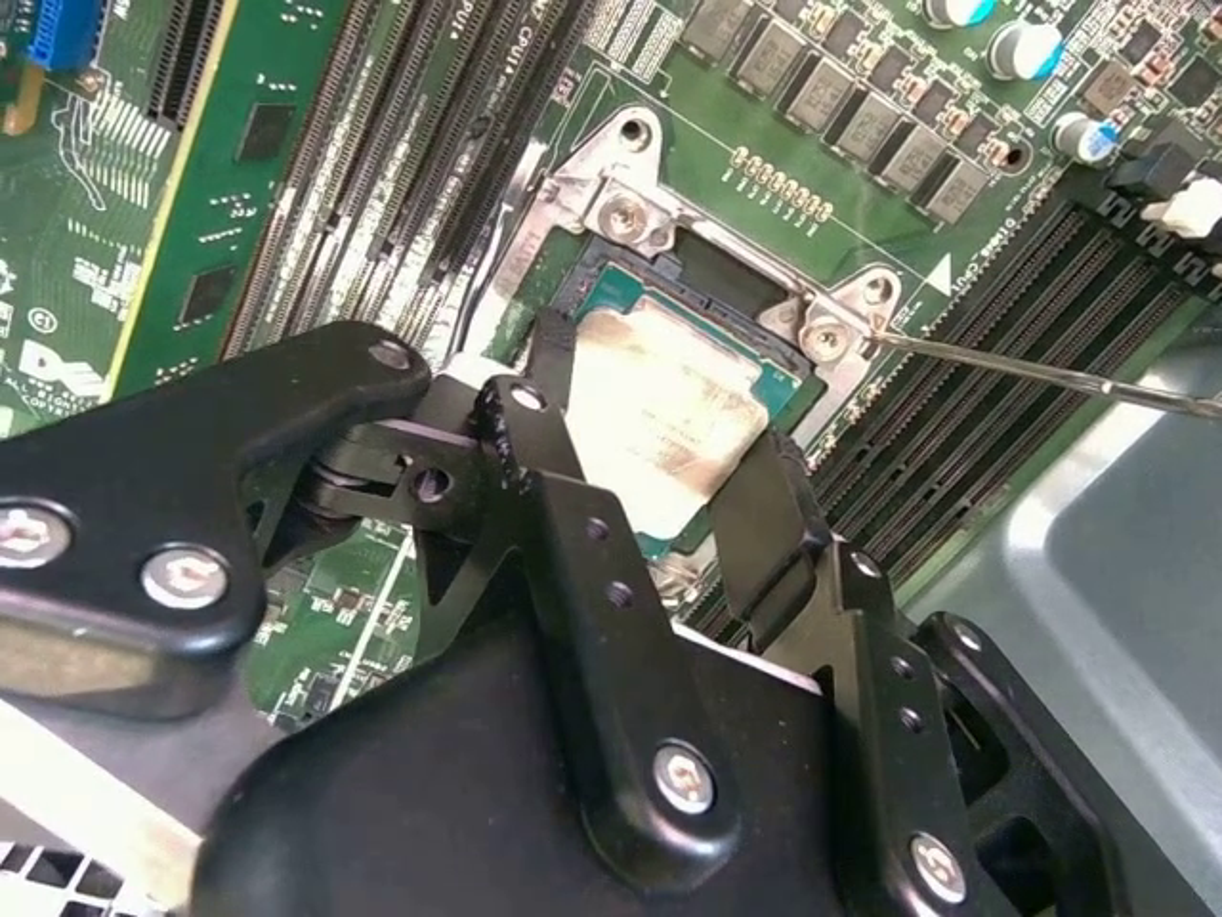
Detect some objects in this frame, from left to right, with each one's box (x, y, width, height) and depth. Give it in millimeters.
1. green motherboard: [0, 0, 1222, 728]; 105 mm
2. gray metal panel: [0, 684, 281, 223]; 53 mm
3. thin metal rod: [867, 329, 355, 89]; 110 mm
4. gray metal panel: [907, 348, 315, 565]; 154 mm
5. white plastic connector: [1142, 178, 80, 61]; 124 mm

